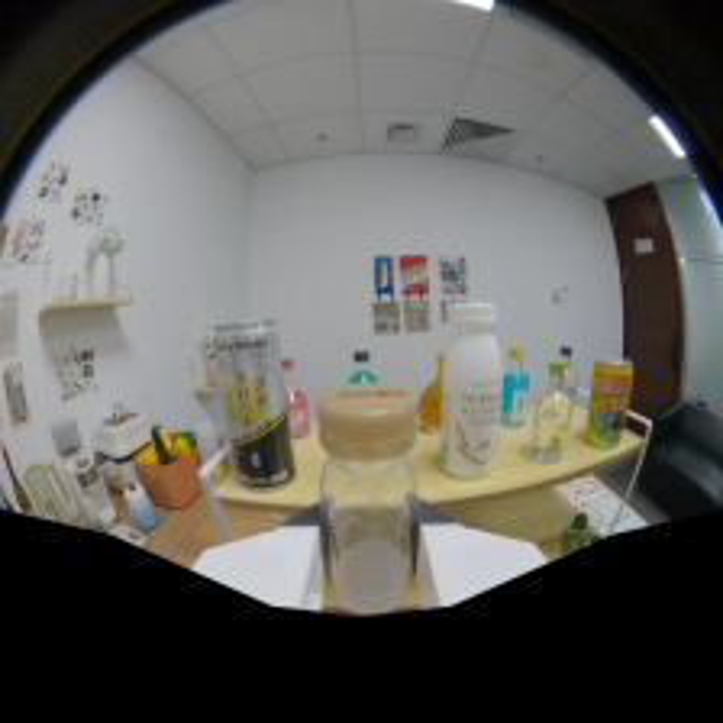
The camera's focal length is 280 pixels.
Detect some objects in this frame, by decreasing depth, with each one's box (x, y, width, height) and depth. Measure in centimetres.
orange basket: [132, 445, 68, 65]; 57.0 cm
pink bottle: [281, 358, 29, 81]; 32.8 cm
clear glass bottle: [349, 352, 29, 32]; 32.3 cm
clear glass bottle: [416, 355, 29, 81]; 32.1 cm
clear glass bottle: [500, 349, 29, 80]; 30.7 cm
clear glass bottle: [533, 362, 38, 100]; 21.1 cm
white plastic bottle: [439, 303, 65, 175]; 20.4 cm
black and silver can: [213, 320, 84, 171]; 19.7 cm

